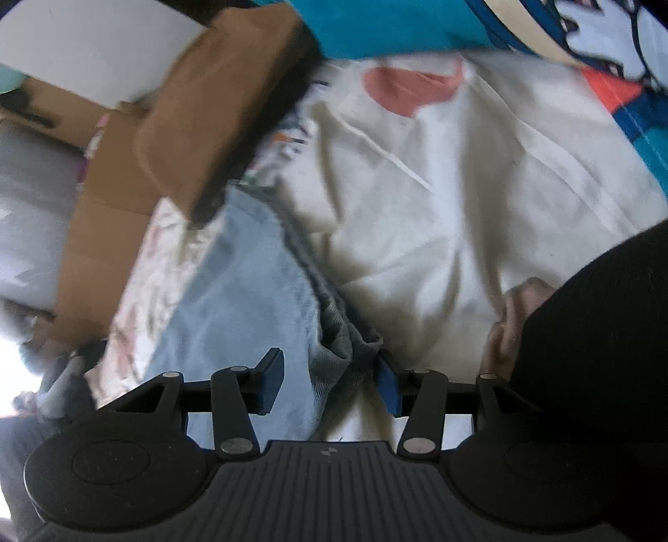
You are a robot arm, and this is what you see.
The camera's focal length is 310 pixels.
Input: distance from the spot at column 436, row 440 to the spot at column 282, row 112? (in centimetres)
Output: About 32.6 centimetres apart.
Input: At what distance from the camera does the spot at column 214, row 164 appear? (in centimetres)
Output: 28.9 centimetres.
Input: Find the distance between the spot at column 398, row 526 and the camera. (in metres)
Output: 0.038 metres.
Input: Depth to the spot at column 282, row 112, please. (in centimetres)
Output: Roughly 29.1 centimetres.
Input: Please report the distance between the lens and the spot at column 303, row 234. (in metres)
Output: About 0.225 metres.
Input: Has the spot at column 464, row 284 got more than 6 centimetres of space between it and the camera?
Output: yes
